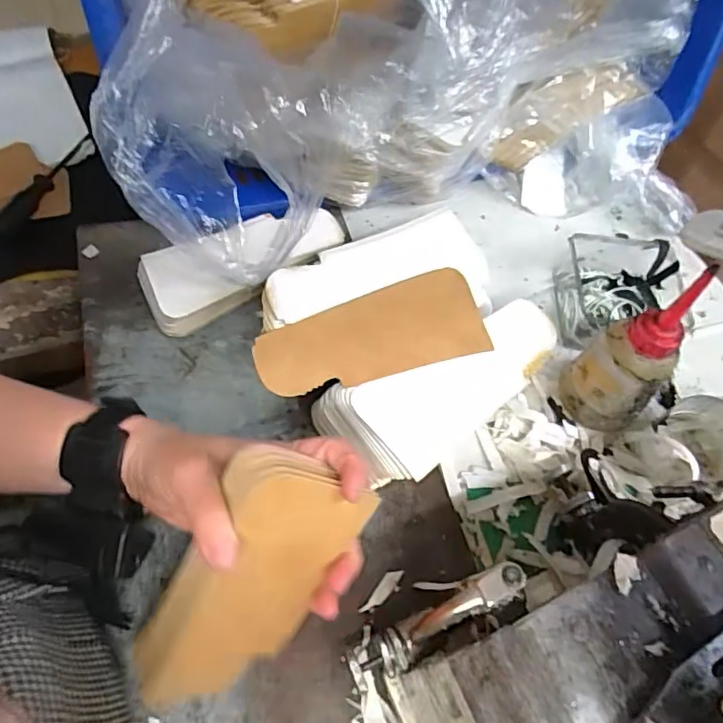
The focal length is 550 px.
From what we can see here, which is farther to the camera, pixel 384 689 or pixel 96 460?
pixel 384 689

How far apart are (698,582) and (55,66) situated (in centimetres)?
87.2

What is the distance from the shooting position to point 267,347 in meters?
0.399

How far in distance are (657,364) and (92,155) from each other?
2.081ft

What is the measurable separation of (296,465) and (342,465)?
2.5 centimetres

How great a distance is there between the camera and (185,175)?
413 mm

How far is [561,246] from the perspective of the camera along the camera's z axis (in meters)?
0.565

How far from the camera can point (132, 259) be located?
0.511 metres

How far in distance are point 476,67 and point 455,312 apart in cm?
17.4

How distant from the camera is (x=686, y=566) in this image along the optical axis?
0.275 meters

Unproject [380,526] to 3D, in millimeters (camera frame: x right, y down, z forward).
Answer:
(15, 120, 411)

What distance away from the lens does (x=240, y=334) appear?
19.09 inches

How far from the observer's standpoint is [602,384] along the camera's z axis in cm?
41.7

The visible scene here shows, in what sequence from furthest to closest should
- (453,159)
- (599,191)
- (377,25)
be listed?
(599,191) > (453,159) > (377,25)

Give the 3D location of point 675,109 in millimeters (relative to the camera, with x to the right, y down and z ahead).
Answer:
(370, -297, 626)

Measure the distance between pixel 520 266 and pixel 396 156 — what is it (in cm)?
16.9

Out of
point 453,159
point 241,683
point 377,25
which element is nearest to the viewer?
point 241,683

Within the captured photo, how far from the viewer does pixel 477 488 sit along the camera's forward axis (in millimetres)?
433

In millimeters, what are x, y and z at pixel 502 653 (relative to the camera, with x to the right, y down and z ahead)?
(65, 134, 260)

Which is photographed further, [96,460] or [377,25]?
[377,25]

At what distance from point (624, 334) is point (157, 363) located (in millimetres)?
369

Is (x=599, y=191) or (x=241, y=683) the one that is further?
(x=599, y=191)

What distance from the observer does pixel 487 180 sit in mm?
599
